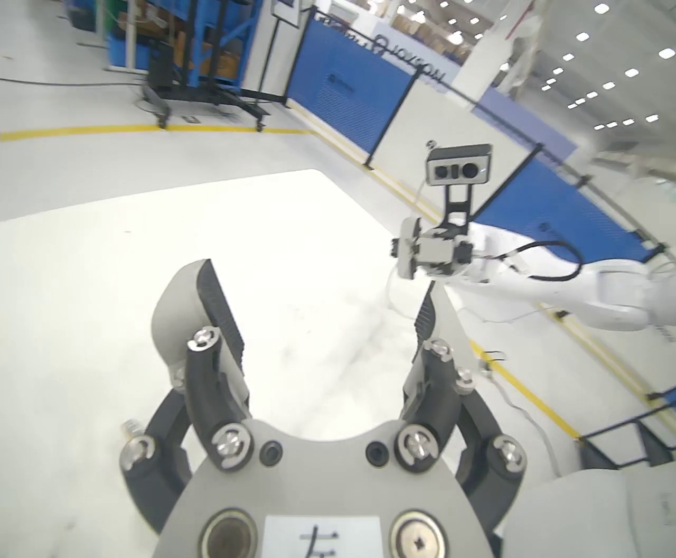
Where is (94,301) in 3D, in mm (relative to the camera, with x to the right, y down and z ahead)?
(-268, 25, 275)

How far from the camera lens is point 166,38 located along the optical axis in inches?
70.13

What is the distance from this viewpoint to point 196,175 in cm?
151.4

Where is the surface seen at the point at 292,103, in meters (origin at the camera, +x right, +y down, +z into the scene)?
(-0.444, -2.207, 3.101)

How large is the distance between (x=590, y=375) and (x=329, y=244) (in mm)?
3652

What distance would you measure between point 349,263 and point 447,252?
10.60 inches

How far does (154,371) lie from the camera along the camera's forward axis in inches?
10.48

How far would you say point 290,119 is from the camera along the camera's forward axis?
289.4cm

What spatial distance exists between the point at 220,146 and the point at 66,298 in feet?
6.372

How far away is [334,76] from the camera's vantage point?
275.0 cm

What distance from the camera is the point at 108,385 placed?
239 millimetres

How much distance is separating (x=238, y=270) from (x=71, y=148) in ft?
5.164

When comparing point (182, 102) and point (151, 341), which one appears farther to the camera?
point (182, 102)

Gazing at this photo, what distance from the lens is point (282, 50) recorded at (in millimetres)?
2346

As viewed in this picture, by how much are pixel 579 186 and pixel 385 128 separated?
2.083 meters

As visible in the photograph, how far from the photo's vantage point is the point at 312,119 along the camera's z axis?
310.4 centimetres

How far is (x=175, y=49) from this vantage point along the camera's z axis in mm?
1729

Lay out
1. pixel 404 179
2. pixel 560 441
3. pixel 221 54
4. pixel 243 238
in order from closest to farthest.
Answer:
pixel 243 238, pixel 560 441, pixel 221 54, pixel 404 179

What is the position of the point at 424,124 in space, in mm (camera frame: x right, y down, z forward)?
(1060, -1695, 2705)

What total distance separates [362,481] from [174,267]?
0.373m

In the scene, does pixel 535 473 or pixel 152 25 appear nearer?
pixel 535 473

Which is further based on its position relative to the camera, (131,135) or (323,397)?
(131,135)

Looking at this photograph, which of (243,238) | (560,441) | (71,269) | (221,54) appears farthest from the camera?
(221,54)
